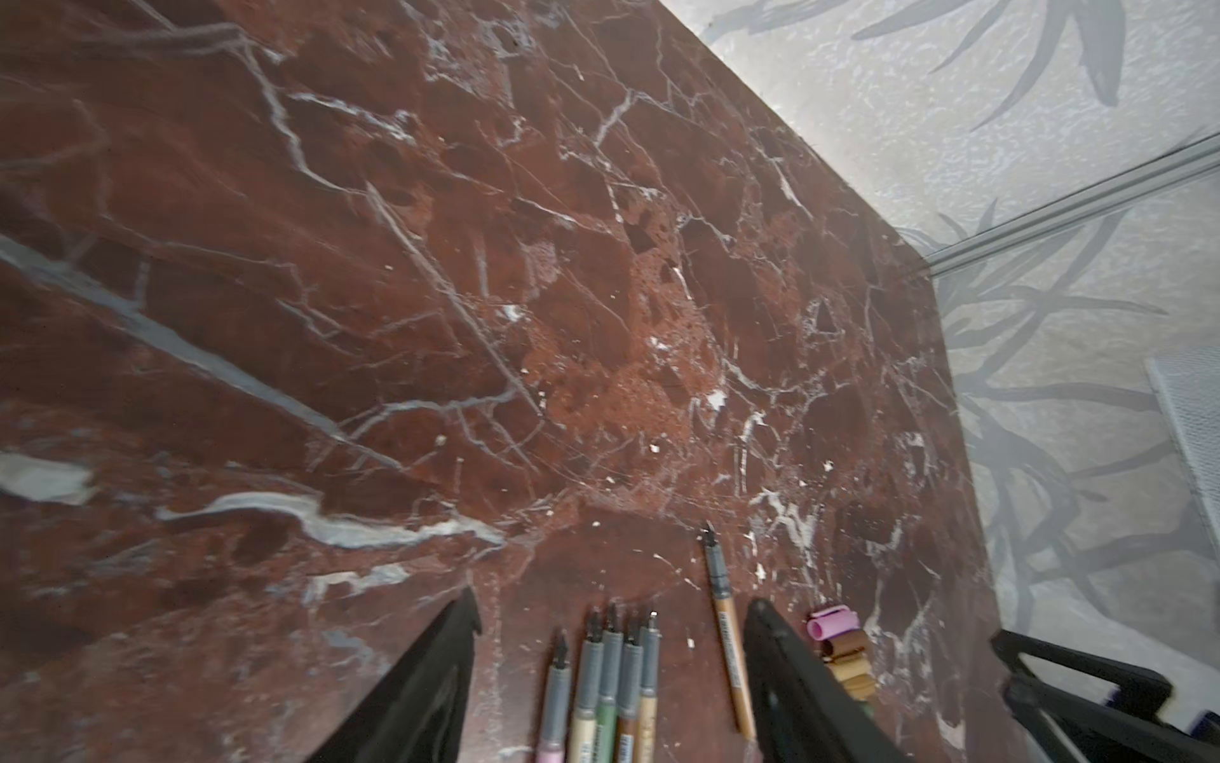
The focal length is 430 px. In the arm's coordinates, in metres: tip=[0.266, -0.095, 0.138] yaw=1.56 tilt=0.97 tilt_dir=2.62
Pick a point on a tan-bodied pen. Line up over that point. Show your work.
Tan-bodied pen: at (718, 570)
Spot straight below the gripper: (436, 583)
Error right in the image ~ 0.178 m
Error up in the image ~ -0.001 m
Image right, in the arm's axes = (cos(yaw), sin(yaw)) = (cos(1.56), sin(1.56)) = (0.011, 1.000)
Image up, in the arm's axes = (-sin(yaw), cos(yaw)) = (-1.000, 0.011)
Move = error right * image right + error up * image up = 0.178 * (0.011, 1.000) + (-0.001) * (-1.000, 0.011) = (0.003, 0.178) m
New position = tip + move = (0.266, -0.095) + (0.003, 0.178) = (0.269, 0.083) m
Length of the move = sqrt(0.003**2 + 0.178**2) = 0.178 m
Lined up already (within 0.02 m)? 0.178 >= 0.02, so no
